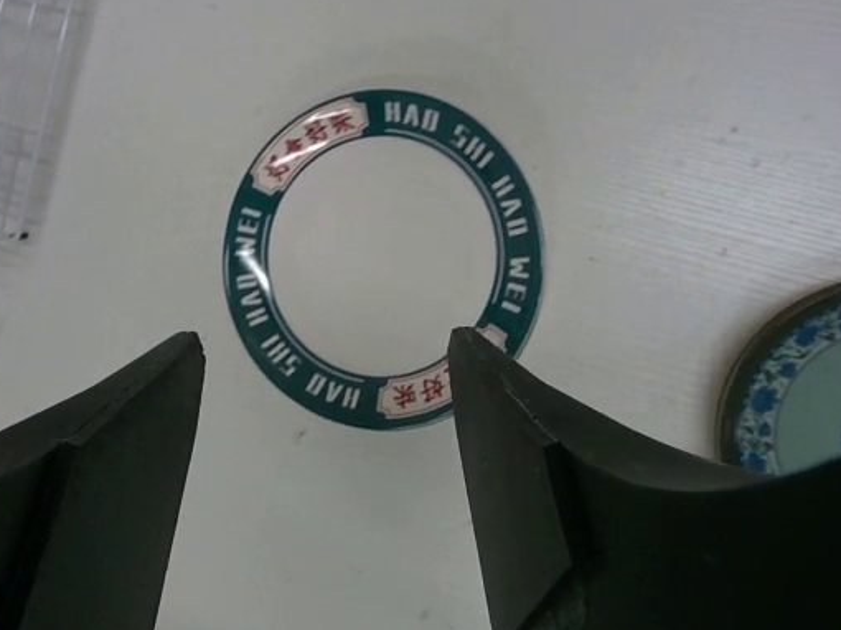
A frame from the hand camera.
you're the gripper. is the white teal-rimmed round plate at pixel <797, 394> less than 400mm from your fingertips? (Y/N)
Y

